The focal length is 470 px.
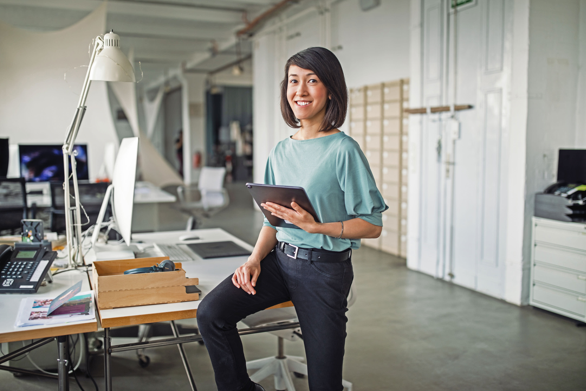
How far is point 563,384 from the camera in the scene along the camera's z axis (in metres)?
2.44

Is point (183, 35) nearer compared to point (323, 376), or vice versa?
point (323, 376)

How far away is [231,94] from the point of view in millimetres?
15494

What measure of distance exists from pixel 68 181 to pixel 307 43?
567cm

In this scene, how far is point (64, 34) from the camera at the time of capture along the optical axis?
5439mm

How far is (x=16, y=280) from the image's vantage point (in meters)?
1.68

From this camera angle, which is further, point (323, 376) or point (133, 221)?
point (133, 221)

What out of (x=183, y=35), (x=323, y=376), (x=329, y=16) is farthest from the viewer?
(x=183, y=35)

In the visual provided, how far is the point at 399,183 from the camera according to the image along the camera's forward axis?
5.31 metres

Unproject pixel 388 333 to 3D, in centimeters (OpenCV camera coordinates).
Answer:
(63, 91, 312)

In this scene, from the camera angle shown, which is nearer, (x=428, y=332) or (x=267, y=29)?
(x=428, y=332)

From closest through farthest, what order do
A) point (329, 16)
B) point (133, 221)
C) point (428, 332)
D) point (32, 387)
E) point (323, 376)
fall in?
1. point (323, 376)
2. point (32, 387)
3. point (428, 332)
4. point (133, 221)
5. point (329, 16)

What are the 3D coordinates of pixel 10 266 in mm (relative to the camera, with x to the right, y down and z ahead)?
(-1036, 261, 1732)

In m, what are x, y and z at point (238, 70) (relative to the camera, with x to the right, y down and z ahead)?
(-1.01, -2.30, 8.72)

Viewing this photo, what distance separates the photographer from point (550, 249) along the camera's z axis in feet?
11.3

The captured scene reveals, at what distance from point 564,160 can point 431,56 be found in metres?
1.50

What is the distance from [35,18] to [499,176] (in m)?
8.21

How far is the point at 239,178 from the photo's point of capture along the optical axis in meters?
15.5

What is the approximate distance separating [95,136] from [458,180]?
4.22 meters

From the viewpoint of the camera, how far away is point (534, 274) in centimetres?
355

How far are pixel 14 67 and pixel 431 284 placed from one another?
5019 mm

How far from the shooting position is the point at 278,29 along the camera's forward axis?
26.1 feet

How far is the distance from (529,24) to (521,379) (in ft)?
8.05
